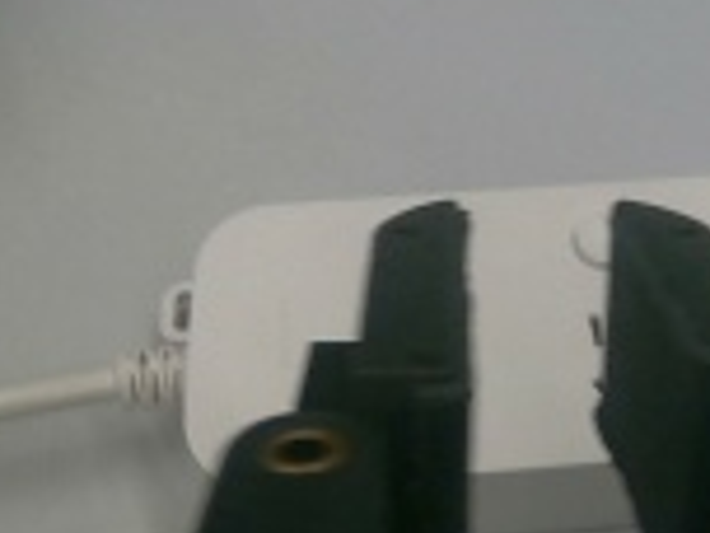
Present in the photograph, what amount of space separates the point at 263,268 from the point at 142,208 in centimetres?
6.7

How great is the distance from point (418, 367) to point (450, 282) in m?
0.015

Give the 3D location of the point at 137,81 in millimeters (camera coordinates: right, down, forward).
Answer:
(-63, -54, 299)

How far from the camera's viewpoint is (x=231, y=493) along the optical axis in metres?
0.068

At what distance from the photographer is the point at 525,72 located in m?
0.295

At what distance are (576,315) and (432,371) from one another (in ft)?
0.436

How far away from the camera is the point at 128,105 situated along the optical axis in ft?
0.965

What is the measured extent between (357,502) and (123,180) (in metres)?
0.223

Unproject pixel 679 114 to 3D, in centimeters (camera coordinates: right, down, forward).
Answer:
(9.2, -4.3, 28.1)

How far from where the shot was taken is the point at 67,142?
28.6 centimetres

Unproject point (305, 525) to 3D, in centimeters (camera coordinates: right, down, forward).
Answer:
(-0.3, 1.6, 6.4)

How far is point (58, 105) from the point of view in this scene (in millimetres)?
295

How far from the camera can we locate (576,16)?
1.013 ft

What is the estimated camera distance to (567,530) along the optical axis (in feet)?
0.690

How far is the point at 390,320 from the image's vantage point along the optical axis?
0.086 meters

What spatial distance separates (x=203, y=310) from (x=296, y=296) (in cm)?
1.9

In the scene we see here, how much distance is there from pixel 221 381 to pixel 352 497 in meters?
0.137

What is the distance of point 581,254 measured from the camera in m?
0.213
